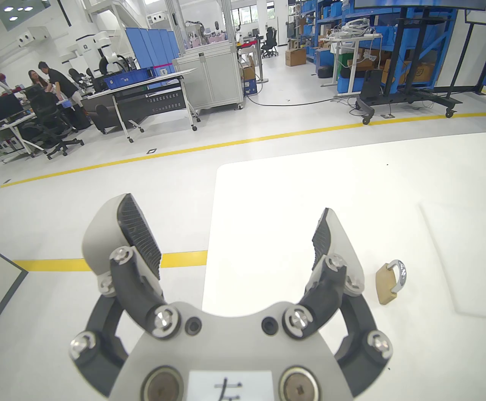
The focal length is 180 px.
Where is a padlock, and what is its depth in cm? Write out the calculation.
Location: (388, 283)
Edge pixels: (391, 261), (391, 300)
Size in pixels = 300 - 261 = 39 px
Physical size ≈ 4.8 cm
Depth = focal length * physical size / size in pixels = 180 * 4.8 / 39 = 22.2 cm
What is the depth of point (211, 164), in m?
1.983
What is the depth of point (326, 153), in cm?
47.9
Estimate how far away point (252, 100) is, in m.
3.343
